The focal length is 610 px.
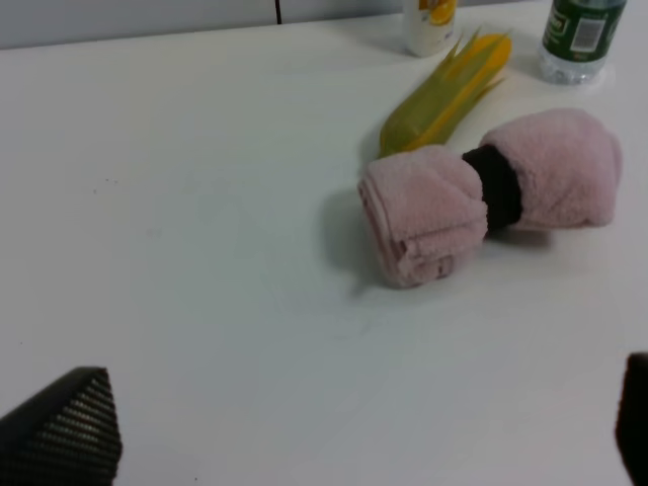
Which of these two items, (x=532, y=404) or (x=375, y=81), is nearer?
(x=532, y=404)

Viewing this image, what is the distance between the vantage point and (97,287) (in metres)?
0.46

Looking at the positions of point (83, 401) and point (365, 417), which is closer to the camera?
point (83, 401)

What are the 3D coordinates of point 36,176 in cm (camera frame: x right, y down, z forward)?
(-24.8, -5.9, 52.8)

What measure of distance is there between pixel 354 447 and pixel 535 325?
0.15m

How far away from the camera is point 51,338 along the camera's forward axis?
43.9 cm

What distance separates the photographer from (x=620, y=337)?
0.42 m

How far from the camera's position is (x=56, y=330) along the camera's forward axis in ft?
1.45

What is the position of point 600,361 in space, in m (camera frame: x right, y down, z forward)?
(0.181, 0.077, 0.412)

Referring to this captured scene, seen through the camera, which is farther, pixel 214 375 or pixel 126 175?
pixel 126 175

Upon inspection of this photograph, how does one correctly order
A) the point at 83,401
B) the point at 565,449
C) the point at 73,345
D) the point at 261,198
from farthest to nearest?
the point at 261,198, the point at 73,345, the point at 565,449, the point at 83,401

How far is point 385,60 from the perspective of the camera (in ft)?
1.95

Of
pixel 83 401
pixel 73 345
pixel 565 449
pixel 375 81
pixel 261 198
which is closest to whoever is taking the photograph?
pixel 83 401

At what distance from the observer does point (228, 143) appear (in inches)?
21.24

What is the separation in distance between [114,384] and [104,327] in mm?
46

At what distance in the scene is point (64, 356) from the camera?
43.0 centimetres

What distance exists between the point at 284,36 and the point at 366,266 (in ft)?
0.94

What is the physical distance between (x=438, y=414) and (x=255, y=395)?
12.0 centimetres

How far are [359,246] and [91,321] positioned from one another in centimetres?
20.4

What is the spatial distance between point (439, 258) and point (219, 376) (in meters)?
0.17

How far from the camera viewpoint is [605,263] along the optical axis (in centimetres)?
45.4

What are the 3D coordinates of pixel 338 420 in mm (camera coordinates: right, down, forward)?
(6, 112, 396)

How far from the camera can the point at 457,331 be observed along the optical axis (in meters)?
0.43
